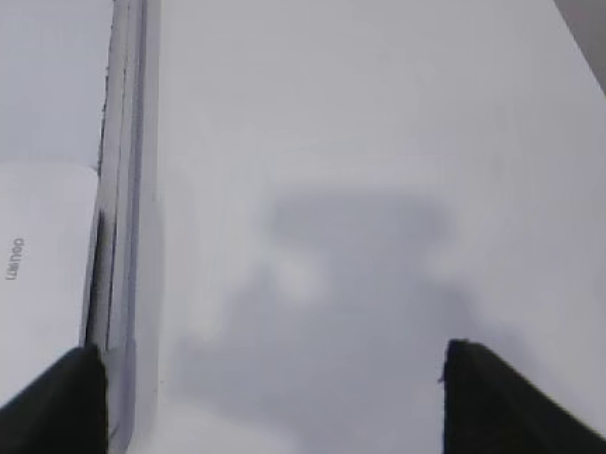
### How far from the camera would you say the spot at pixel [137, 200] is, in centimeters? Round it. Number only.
38

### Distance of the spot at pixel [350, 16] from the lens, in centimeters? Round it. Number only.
50

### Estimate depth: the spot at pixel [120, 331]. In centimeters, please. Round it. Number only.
32

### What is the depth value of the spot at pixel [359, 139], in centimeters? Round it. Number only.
43

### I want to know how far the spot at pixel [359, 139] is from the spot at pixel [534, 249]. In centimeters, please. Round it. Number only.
12

